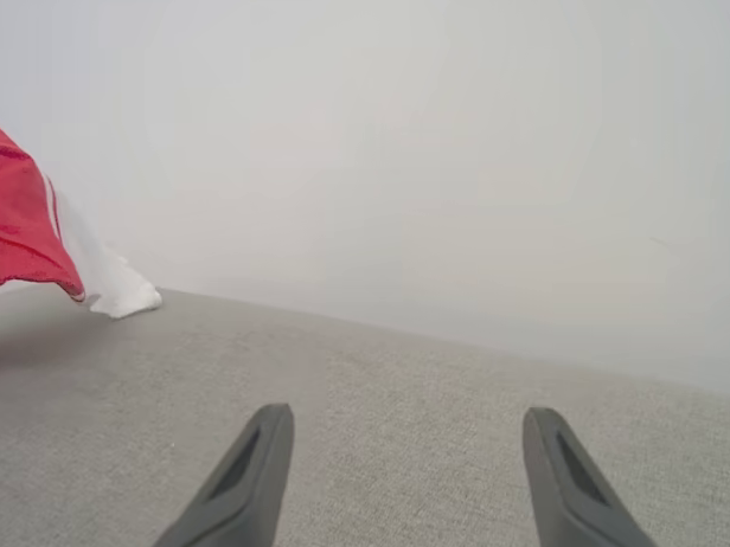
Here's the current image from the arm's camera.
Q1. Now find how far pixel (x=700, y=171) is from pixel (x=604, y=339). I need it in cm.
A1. Around 17.7 centimeters

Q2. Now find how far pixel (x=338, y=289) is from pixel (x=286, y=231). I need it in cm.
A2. Around 9.0 centimeters

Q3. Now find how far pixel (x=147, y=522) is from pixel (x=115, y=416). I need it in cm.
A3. Around 10.0 centimeters

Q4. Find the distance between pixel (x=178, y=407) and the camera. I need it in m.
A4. Around 0.345 meters

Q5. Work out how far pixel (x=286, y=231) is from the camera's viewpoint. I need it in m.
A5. Around 0.693 meters

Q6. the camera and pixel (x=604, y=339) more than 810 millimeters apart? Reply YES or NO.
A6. NO

